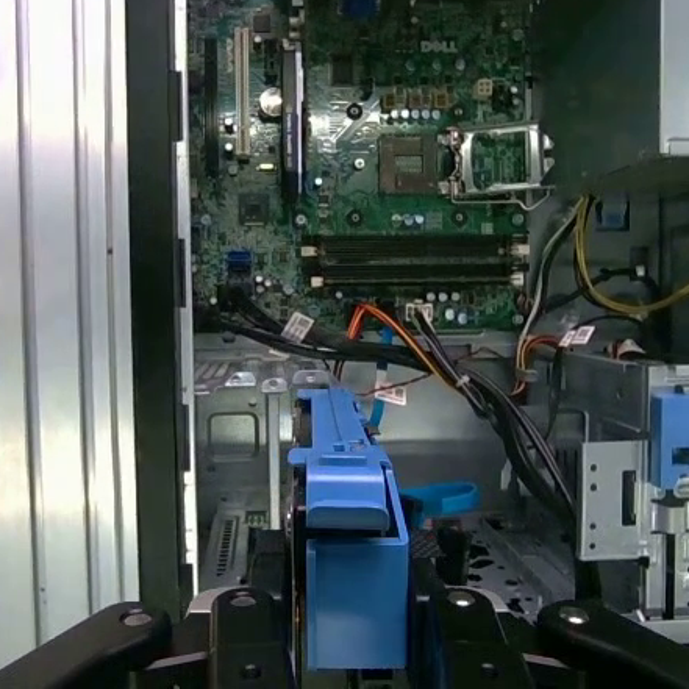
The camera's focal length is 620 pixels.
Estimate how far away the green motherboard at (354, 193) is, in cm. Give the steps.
Real span: about 20.5 cm
Endpoints: (351, 307), (361, 17)
Apparent span = sqrt((361 - 351)^2 + (307 - 17)^2) = 290 px
Distance = focal length * real span / apparent span = 620 * 20.5 / 290 = 43.8 cm
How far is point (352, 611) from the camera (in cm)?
12.8
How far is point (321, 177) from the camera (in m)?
0.437
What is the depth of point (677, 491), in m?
0.308
